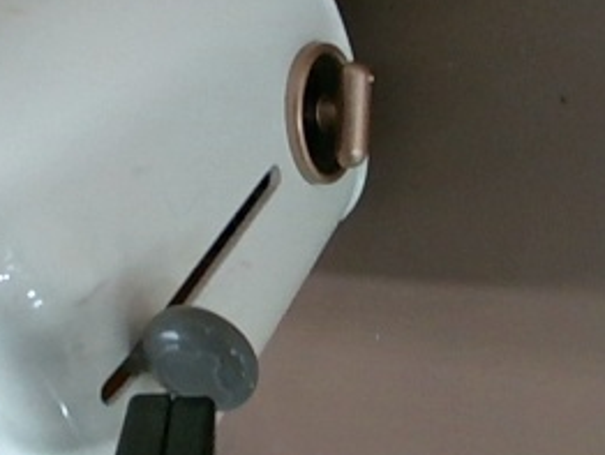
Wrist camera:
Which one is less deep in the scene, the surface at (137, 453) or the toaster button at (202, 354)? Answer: the surface at (137, 453)
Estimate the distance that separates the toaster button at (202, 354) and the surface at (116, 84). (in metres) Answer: 0.061 m
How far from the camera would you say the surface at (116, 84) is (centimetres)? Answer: 18.9 cm
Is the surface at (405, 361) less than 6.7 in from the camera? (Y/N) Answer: N
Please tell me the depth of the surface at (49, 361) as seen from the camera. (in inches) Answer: 6.7 in
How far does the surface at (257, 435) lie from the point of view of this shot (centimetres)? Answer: 44.5 cm
